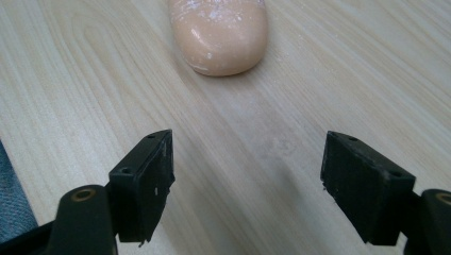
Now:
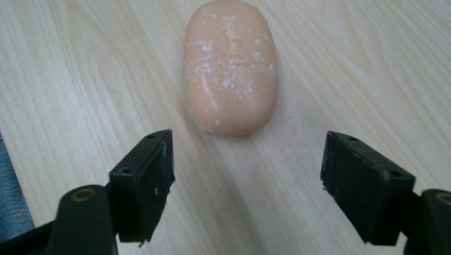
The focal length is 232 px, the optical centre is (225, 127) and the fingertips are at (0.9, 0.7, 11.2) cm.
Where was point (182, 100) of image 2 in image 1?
[172, 52]
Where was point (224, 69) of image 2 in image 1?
[210, 3]
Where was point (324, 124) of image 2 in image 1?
[323, 59]
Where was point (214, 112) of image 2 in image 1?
[204, 44]
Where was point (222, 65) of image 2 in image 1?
[207, 1]
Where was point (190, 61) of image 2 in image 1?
[175, 3]
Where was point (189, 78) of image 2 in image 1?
[176, 18]
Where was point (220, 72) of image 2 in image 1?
[206, 6]
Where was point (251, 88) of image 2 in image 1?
[240, 17]
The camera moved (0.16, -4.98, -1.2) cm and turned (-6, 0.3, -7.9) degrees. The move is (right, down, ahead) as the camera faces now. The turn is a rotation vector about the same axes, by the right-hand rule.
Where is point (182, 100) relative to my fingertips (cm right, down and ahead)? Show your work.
Match in image 1: (172, 52)
Lens distortion: small
With the camera's turn undone = (172, 52) rotated by (6, -0.3, 7.9) degrees = (181, 17)
Parallax in y = 17 - 100 = -83 px
Pixels from centre = 17 - 127 = -110 px
Depth = (focal length * move down - pixels from centre * move ahead) / parallax = (232 * (-4.98) - (-110) * (-1.2)) / (-83) = (-1155.36 - 132) / (-83) = -1287.36 / (-83) = 15.5 cm
Right of the camera = (x - centre x) * depth / focal length = (182 - 225) * 15.5 / 232 = -2.9 cm
Down from the camera = (y - centre y) * depth / focal length = (100 - 127) * 15.5 / 232 = -1.8 cm
Offset = (right, down, depth) - fingertips = (-2.9, -1.8, 15.5) - (0.9, 0.7, 11.2) = (-3.8, -2.5, 4.3) cm
Between the fingers? no
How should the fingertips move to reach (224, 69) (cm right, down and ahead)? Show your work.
Match in image 1: (210, 3)
Lens distortion: small
With the camera's turn undone = (210, 3) rotated by (6, -0.3, 7.9) degrees = (228, -31)
Parallax in y = -31 - 69 = -100 px
Pixels from centre = -31 - 127 = -158 px
Depth = (focal length * move down - pixels from centre * move ahead) / parallax = (232 * (-4.98) - (-158) * (-1.2)) / (-100) = (-1155.36 - 189.6) / (-100) = -1344.96 / (-100) = 13.4 cm
Right of the camera = (x - centre x) * depth / focal length = (224 - 225) * 13.4 / 232 = -0.1 cm
Down from the camera = (y - centre y) * depth / focal length = (69 - 127) * 13.4 / 232 = -3.4 cm
Offset = (right, down, depth) - fingertips = (-0.1, -3.4, 13.4) - (0.9, 0.7, 11.2) = (-1.0, -4.1, 2.2) cm
Between the fingers? no
